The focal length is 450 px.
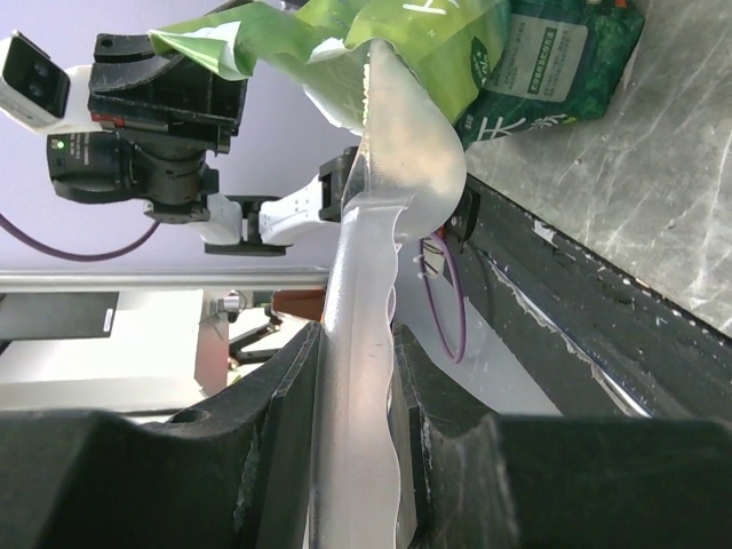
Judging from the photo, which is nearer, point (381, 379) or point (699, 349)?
point (381, 379)

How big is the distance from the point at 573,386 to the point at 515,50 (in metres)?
0.23

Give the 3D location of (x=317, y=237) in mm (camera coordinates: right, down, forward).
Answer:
(-107, -66, 849)

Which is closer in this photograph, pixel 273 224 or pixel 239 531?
pixel 239 531

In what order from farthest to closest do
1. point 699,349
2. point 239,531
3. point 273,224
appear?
point 273,224 → point 699,349 → point 239,531

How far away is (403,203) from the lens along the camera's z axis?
0.559ft

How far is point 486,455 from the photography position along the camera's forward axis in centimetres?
3.5

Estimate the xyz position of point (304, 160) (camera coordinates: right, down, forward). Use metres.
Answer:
(-0.123, -0.197, 0.795)

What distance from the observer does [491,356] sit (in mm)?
437

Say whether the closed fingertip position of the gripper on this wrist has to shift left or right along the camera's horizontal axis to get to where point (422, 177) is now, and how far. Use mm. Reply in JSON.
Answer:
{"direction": "right", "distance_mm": 25}

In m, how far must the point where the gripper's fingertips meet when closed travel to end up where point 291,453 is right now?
0.07

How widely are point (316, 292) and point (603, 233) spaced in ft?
2.17

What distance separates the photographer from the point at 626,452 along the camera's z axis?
0.03 metres

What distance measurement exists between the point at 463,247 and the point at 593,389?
0.23 m

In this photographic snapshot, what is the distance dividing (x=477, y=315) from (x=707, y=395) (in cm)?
24.8

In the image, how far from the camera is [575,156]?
1.061 ft

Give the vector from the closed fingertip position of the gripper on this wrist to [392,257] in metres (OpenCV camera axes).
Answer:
(0.011, -0.023, 0.001)

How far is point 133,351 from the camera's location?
3211 mm

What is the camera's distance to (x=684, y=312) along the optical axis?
0.24m

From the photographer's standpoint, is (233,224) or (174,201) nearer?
(174,201)

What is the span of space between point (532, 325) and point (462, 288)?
13.5 cm

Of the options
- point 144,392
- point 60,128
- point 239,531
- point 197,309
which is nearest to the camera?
point 239,531

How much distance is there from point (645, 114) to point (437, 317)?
351 mm

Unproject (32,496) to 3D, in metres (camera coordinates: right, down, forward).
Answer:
(-0.023, 0.015, 0.030)

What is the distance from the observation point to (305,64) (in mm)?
219

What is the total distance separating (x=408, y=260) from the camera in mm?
677

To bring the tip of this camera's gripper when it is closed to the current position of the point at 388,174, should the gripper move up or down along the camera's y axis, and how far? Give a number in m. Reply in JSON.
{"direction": "up", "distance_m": 0.058}
